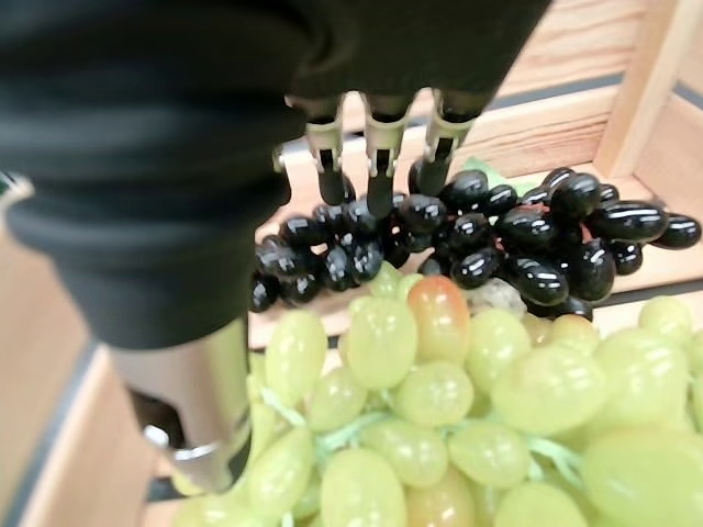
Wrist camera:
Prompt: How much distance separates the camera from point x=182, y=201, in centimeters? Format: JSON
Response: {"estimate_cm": 4.9}

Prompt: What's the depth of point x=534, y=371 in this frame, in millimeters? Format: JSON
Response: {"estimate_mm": 103}

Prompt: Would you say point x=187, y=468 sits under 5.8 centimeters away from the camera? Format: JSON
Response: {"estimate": false}

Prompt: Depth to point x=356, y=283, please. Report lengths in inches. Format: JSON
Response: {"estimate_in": 7.9}

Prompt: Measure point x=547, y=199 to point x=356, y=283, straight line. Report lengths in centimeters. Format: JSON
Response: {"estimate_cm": 10.5}

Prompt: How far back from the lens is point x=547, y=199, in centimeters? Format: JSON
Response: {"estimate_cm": 17.1}

